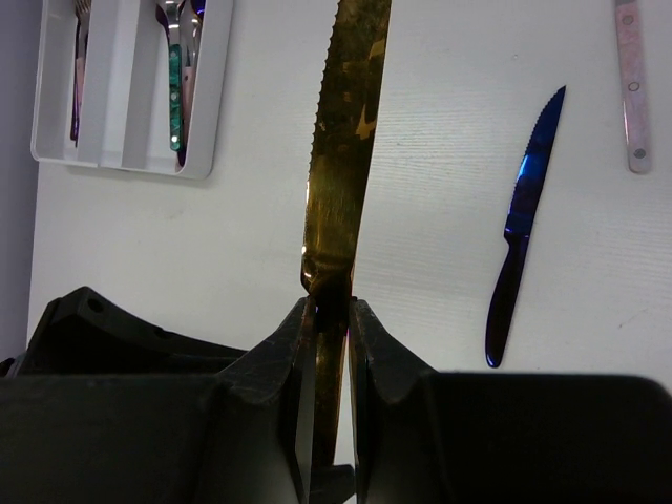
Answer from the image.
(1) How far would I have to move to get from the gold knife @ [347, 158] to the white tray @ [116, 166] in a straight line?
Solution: About 41.8 centimeters.
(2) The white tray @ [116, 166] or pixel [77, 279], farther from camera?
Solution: Pixel [77, 279].
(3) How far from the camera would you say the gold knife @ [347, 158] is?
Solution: About 12.3 centimeters.
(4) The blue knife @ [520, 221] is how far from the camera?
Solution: About 31.0 centimeters.
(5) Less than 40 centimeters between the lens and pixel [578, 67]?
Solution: Yes.
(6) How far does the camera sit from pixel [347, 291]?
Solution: About 13.5 centimeters.
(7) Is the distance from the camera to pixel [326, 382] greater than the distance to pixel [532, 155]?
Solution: No.
